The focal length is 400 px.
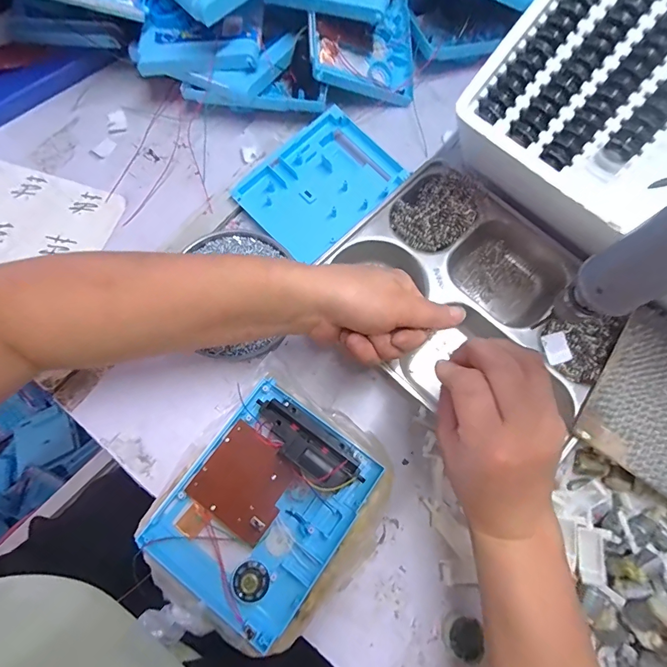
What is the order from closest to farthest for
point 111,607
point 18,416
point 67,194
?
point 111,607, point 67,194, point 18,416

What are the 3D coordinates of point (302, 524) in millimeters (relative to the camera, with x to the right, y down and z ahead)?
(-26, 158, 328)

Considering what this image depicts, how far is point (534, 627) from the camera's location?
23.5 centimetres

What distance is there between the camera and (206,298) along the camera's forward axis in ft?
0.859

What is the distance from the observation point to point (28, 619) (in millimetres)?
233

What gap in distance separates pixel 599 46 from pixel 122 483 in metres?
0.628

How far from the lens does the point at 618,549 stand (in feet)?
1.119

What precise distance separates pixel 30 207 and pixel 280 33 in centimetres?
34.7

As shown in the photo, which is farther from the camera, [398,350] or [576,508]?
[576,508]

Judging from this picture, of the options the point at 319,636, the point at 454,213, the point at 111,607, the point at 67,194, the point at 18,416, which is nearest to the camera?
the point at 111,607

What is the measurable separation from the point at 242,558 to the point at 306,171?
38.7 centimetres

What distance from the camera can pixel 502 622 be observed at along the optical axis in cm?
24.8

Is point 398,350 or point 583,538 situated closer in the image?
point 398,350

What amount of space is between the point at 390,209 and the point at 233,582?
36.6 cm

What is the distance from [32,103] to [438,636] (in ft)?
2.341

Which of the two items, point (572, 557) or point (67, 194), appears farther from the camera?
point (67, 194)

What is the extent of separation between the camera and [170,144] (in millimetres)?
461

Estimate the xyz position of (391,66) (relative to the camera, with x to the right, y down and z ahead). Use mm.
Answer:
(70, -325, 481)

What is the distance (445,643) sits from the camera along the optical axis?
0.330 metres

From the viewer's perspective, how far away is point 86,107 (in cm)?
47.9

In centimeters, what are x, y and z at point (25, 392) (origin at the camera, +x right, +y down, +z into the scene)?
(-75.9, 14.5, 97.6)

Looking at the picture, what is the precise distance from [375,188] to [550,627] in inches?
15.60

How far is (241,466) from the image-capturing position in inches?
13.10
